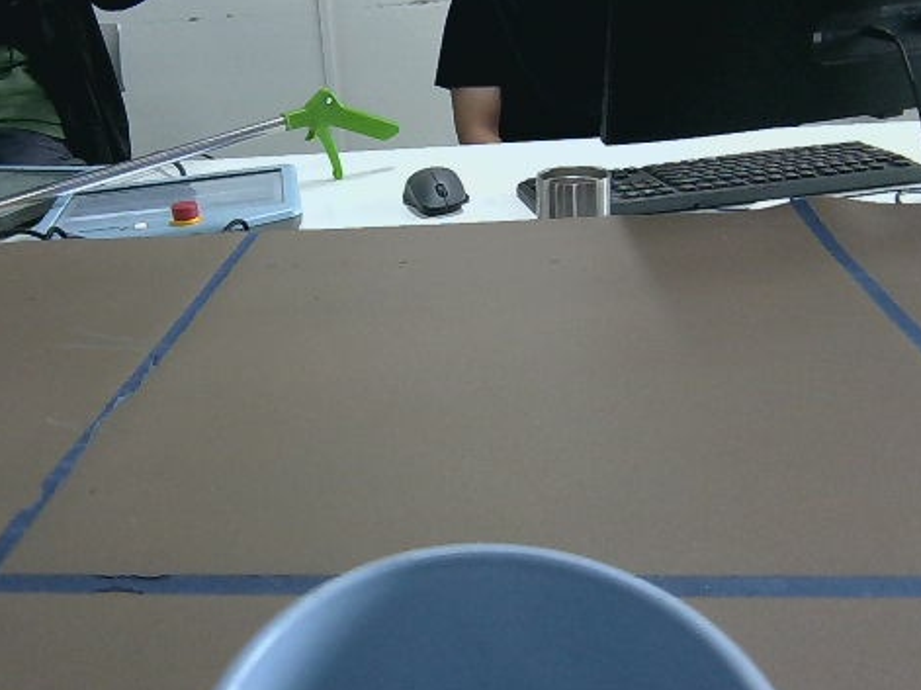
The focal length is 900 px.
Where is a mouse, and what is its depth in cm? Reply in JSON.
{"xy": [435, 190], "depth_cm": 104.7}
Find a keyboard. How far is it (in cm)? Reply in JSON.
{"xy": [818, 167], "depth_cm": 102.7}
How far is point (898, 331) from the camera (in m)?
0.460
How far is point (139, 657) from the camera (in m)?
0.288
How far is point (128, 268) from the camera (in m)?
0.640
